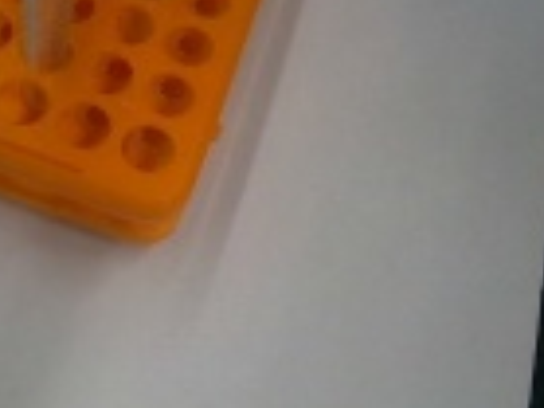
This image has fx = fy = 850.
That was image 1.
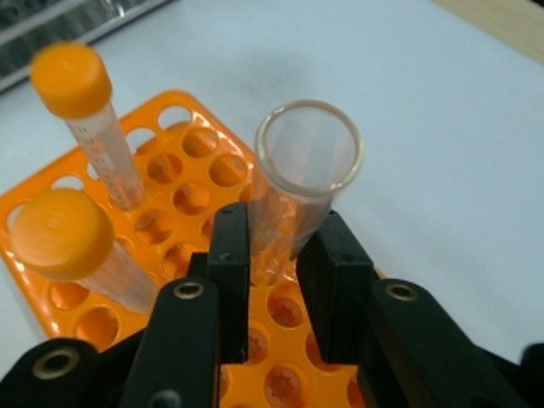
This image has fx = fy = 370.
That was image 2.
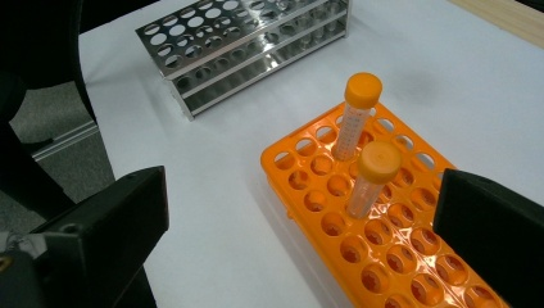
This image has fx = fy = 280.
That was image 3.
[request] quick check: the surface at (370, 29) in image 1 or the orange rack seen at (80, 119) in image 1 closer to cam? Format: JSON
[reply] {"value": "orange rack seen at (80, 119) in image 1"}
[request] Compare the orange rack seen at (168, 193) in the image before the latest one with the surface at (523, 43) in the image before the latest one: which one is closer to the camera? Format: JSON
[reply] {"value": "orange rack seen at (168, 193) in the image before the latest one"}
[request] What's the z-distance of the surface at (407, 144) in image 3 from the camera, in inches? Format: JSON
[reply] {"value_in": 9.3}
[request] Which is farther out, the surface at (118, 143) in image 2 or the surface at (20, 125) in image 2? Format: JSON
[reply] {"value": "surface at (20, 125) in image 2"}
